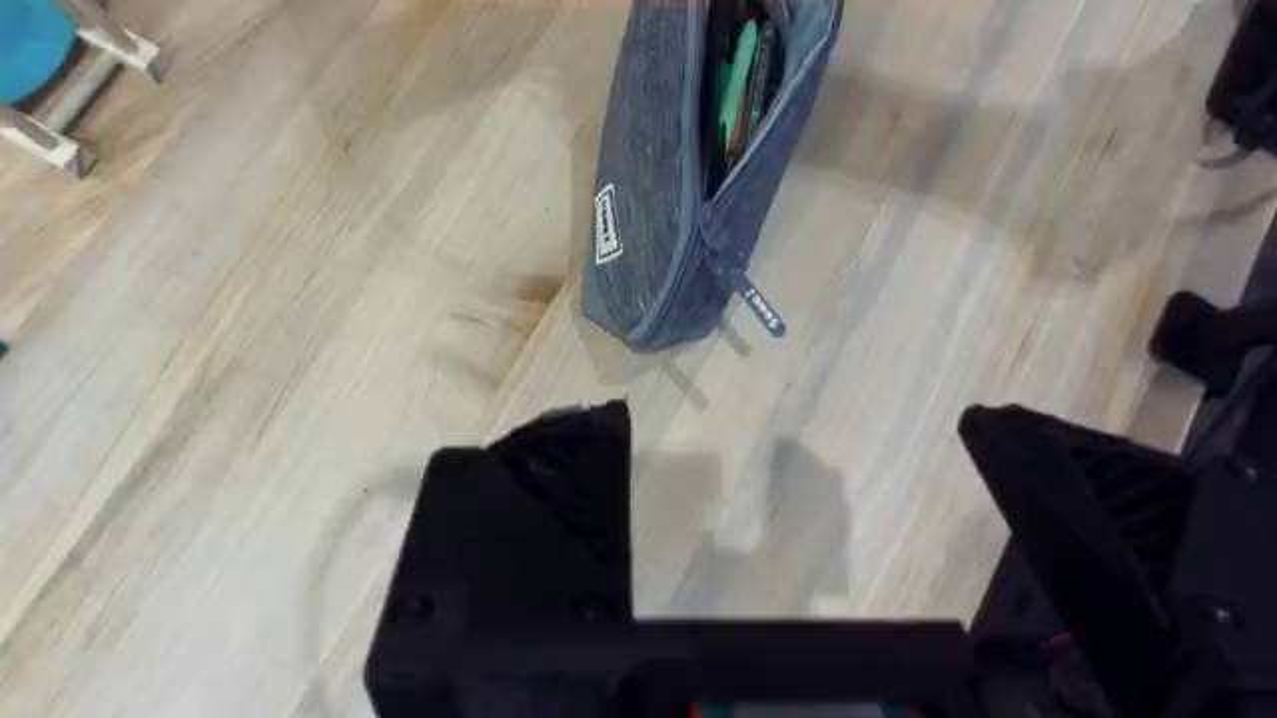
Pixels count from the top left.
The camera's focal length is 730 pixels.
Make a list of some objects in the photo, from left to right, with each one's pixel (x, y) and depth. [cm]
- wooden stand: [46, 138]; 38.0 cm
- gray pencil case: [671, 246]; 33.3 cm
- green pen: [747, 44]; 40.9 cm

